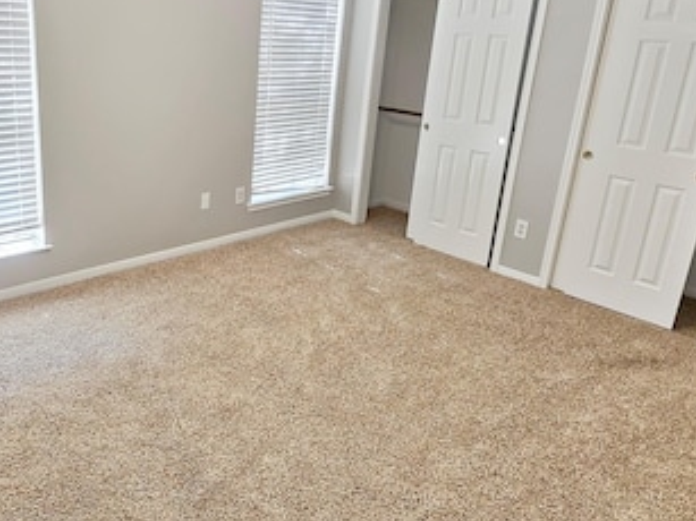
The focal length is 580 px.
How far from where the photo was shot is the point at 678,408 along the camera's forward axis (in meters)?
2.99

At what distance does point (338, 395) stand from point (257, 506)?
76 cm

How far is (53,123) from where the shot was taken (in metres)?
2.89

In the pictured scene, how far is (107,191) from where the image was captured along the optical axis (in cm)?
330

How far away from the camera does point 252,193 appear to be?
4327mm

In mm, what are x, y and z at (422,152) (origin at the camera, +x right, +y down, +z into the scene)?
(515, -833, 4528)

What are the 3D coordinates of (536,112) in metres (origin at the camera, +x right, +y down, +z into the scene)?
(1.14, -0.96, 3.91)

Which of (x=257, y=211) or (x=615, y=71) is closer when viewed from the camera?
(x=615, y=71)

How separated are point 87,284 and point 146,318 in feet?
1.89

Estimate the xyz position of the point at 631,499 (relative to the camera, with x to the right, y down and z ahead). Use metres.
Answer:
(0.95, 0.83, 2.36)

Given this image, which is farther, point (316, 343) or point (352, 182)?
point (352, 182)

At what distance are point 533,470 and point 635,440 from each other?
0.55m

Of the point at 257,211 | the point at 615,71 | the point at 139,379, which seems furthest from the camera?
the point at 257,211

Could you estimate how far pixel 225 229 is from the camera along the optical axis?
4194mm

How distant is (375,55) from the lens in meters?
4.52

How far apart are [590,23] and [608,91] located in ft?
1.35

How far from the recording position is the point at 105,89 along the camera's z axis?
307cm

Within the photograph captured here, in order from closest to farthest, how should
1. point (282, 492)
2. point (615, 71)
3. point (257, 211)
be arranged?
point (282, 492), point (615, 71), point (257, 211)

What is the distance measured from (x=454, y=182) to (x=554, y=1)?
51.9 inches

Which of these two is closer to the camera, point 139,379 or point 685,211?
point 139,379

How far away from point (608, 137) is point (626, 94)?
26 cm

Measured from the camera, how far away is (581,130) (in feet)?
12.5

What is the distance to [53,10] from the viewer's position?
2.70 metres
